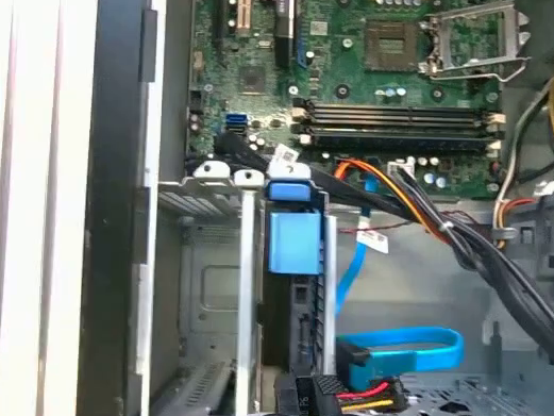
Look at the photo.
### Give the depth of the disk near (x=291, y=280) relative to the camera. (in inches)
I'd estimate 7.3 in.

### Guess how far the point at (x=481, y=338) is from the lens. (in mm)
Its depth is about 331 mm.

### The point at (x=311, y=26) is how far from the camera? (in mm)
345 mm or so.

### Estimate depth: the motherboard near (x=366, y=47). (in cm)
That's 34.1 cm.

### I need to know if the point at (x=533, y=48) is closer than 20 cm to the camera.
No

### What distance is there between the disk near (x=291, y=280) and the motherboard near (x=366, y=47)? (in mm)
About 232 mm.

